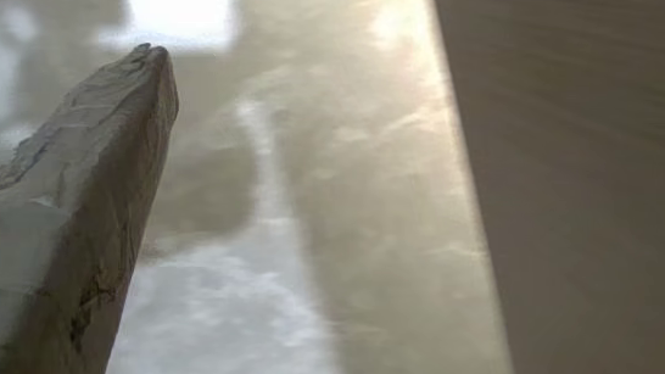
<question>The spot at (x=519, y=283) vs the spot at (x=62, y=344), which is nearer the lens?</question>
<answer>the spot at (x=62, y=344)</answer>
<question>I'm trying to figure out if the spot at (x=648, y=362) or the spot at (x=277, y=20) is closer to the camera. Which?</question>
<answer>the spot at (x=648, y=362)</answer>
<question>What's the camera's distance to the spot at (x=50, y=263), in centimeters?</question>
<answer>8.5 cm</answer>
<question>How far is the spot at (x=50, y=263) away from the spot at (x=140, y=351), in centimeters?</question>
<answer>51.2 cm</answer>
<question>What's the camera depth reading for the spot at (x=607, y=317), in centimeters?</question>
<answer>26.6 cm</answer>
<question>What's the camera's distance to the spot at (x=140, y=351), in centimeters?</question>
<answer>57.5 cm</answer>
<question>distance from the spot at (x=277, y=20) to the spot at (x=607, y=317), in centimeters?</question>
<answer>34.2 cm</answer>
